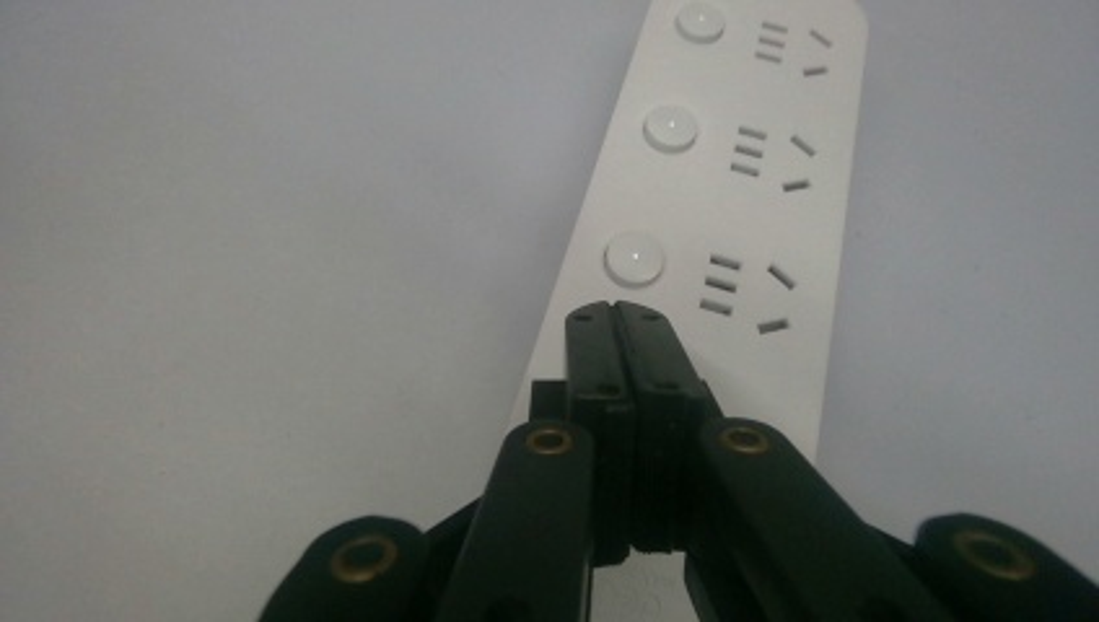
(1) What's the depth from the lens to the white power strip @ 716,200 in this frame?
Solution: roughly 0.158 m
